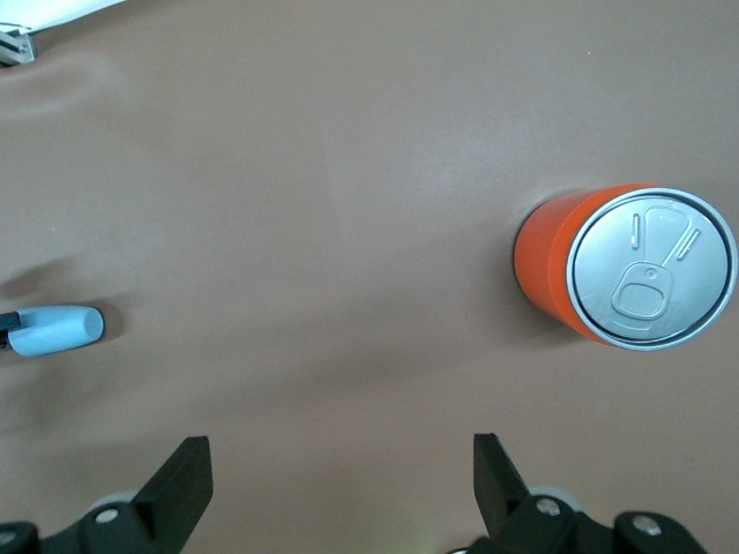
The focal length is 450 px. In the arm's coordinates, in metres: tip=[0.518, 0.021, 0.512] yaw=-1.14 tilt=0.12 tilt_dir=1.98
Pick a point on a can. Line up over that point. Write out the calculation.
Can: at (629, 262)
Where the gripper would land: (403, 279)
Offset right in the image ~ 0.237 m
Offset up in the image ~ 0.039 m
Image right, in the arm's axes = (cos(yaw), sin(yaw)) = (cos(-1.14), sin(-1.14)) = (0.418, -0.909)
Image up, in the arm's axes = (-sin(yaw), cos(yaw)) = (0.909, 0.418)
Move = offset right * image right + offset up * image up = 0.237 * (0.418, -0.909) + 0.039 * (0.909, 0.418) = (0.135, -0.199) m
New position = tip + move = (0.518, 0.021) + (0.135, -0.199) = (0.653, -0.178) m
Length of the move = sqrt(0.135**2 + (-0.199)**2) = 0.240 m
Lined up to begin with (within 0.02 m)? 0.240 >= 0.02, so no
